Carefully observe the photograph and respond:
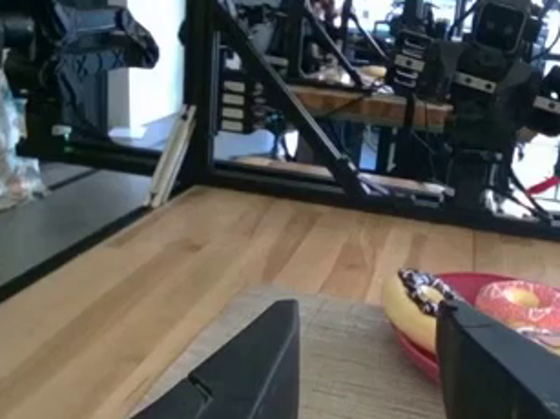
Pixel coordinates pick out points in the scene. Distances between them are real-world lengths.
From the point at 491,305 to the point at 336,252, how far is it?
197 mm

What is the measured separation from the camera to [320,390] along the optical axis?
15.52 inches

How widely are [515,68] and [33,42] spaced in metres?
0.615

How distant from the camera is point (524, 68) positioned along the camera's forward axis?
0.545 metres

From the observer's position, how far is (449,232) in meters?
0.713

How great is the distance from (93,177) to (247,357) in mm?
850

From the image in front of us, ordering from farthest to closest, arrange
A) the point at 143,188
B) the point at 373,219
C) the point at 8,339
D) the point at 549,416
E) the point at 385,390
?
1. the point at 143,188
2. the point at 373,219
3. the point at 8,339
4. the point at 385,390
5. the point at 549,416

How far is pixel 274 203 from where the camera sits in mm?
773

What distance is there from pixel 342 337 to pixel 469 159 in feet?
1.199

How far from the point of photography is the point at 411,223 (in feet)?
2.404

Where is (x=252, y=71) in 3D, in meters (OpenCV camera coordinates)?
(-0.033, -0.173, 0.763)

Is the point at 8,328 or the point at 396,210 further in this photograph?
the point at 396,210

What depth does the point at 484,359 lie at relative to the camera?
0.261ft

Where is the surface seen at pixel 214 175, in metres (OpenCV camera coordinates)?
(-0.087, -0.045, 0.817)

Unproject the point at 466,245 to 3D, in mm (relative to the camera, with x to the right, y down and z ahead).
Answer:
(218, 42, 677)

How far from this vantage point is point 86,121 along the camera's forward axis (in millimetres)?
899

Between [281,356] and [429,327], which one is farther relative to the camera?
[429,327]

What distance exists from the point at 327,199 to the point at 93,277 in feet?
1.121

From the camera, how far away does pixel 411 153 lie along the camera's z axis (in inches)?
68.29

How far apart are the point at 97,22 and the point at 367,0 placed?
3023mm

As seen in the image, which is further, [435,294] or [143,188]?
[143,188]

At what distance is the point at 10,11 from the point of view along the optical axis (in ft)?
2.554

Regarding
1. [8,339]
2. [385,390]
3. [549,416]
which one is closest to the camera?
[549,416]
